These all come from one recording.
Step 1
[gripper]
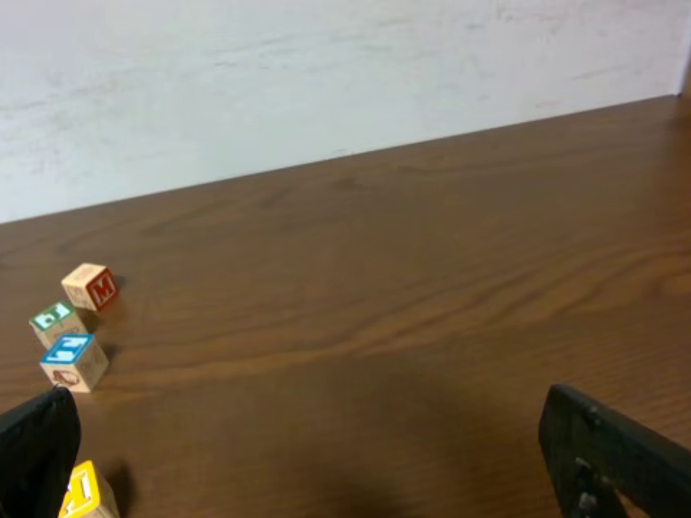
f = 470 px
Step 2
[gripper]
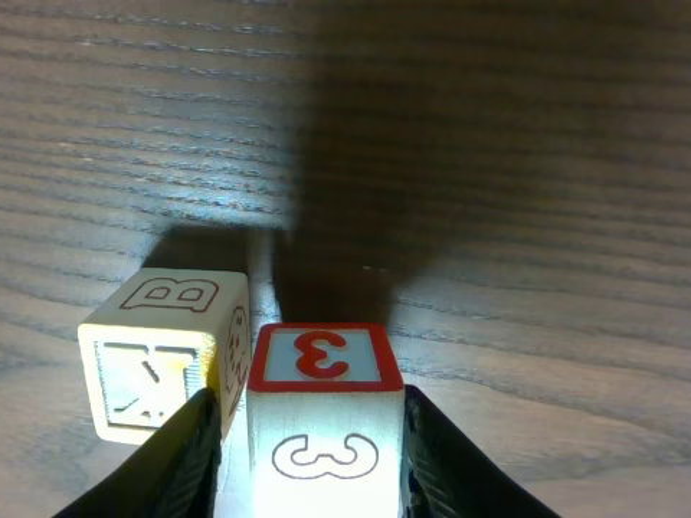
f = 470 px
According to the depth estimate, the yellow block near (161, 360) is 9.3 centimeters from the camera.
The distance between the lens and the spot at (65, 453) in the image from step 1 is 8.6 centimeters.
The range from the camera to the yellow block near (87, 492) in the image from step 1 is 22.5 centimeters.
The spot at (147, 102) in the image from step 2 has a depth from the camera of 10.4 centimeters.
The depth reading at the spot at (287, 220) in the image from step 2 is 11.4 centimeters.
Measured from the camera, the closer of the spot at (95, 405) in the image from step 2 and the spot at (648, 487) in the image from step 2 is the spot at (95, 405) in the image from step 2.
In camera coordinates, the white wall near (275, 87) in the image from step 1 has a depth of 53.9 centimeters.
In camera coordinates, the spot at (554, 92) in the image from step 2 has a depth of 10.3 centimeters.
